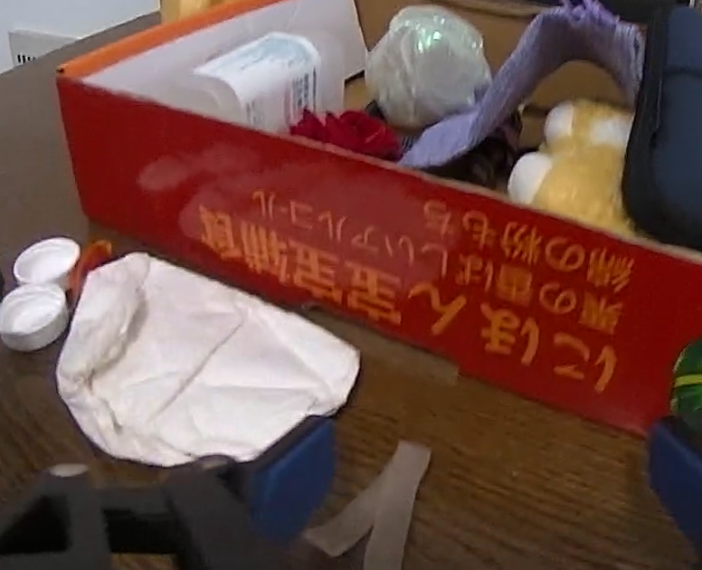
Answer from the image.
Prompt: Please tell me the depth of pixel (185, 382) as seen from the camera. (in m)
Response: 0.204 m

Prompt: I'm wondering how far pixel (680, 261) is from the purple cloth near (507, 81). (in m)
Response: 0.128 m

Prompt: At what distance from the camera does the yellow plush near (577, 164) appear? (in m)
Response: 0.219 m

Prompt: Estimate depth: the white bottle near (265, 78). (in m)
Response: 0.272 m

